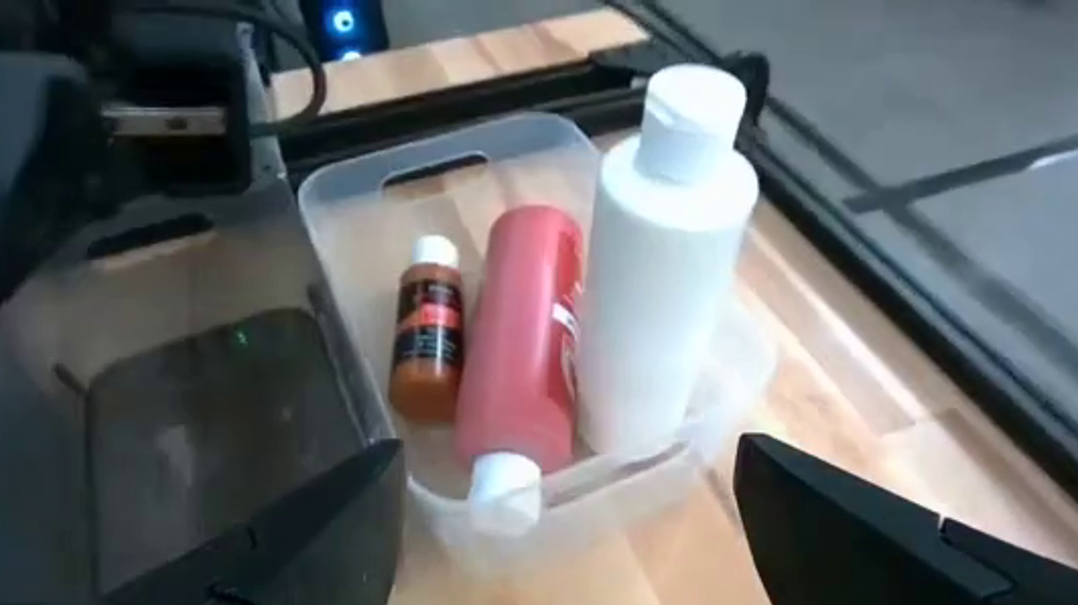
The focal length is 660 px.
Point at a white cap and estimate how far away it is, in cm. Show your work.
Location: (695, 102)
Edges: (683, 182), (700, 66)
Size in pixels = sqrt((700 - 683)^2 + (182 - 66)^2) = 117 px
True size ≈ 3.3 cm
Depth = focal length * true size / size in pixels = 660 * 3.3 / 117 = 18.6 cm
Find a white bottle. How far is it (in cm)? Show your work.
Location: (677, 181)
Edges: (589, 248), (733, 272)
Size in pixels = sqrt((733 - 589)^2 + (272 - 248)^2) = 146 px
True size ≈ 4.6 cm
Depth = focal length * true size / size in pixels = 660 * 4.6 / 146 = 20.8 cm
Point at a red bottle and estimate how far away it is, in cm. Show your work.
Location: (514, 423)
Edges: (466, 364), (573, 374)
Size in pixels = sqrt((573 - 466)^2 + (374 - 364)^2) = 107 px
True size ≈ 4.5 cm
Depth = focal length * true size / size in pixels = 660 * 4.5 / 107 = 27.8 cm
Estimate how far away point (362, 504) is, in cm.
8.1
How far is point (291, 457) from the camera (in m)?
0.302
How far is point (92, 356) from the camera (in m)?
0.328
